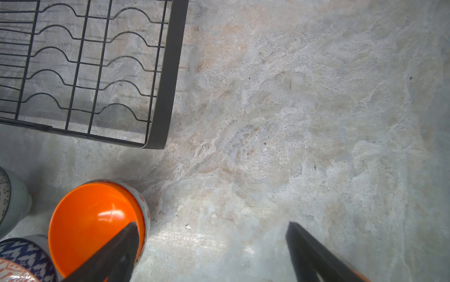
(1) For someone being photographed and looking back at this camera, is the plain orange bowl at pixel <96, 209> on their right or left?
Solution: Right.
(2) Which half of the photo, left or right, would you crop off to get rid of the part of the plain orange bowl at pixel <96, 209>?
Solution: Left.
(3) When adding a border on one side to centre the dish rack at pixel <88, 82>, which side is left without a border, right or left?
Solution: Right.
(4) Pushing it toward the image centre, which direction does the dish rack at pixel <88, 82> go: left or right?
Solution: Right.
